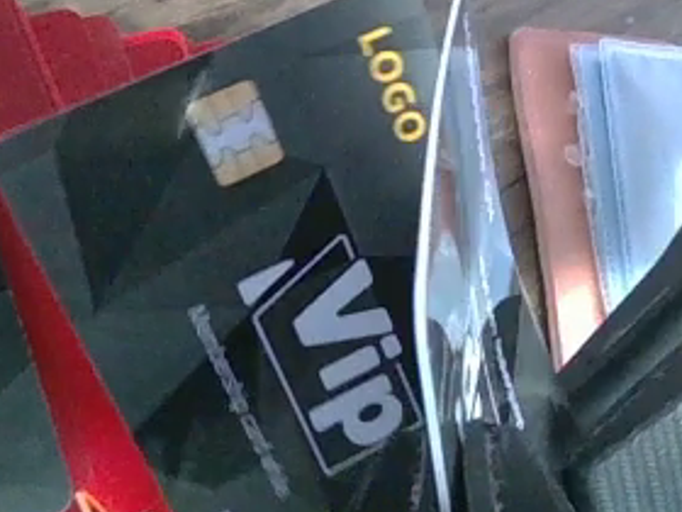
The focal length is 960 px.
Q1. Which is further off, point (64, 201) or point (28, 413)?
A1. point (28, 413)

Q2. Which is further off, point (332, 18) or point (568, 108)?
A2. point (568, 108)

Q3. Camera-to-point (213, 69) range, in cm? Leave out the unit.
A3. 10.4

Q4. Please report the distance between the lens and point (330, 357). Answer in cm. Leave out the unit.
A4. 10.9

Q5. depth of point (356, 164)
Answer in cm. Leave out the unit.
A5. 10.4

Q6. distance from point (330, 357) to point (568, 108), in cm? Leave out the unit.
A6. 14.7

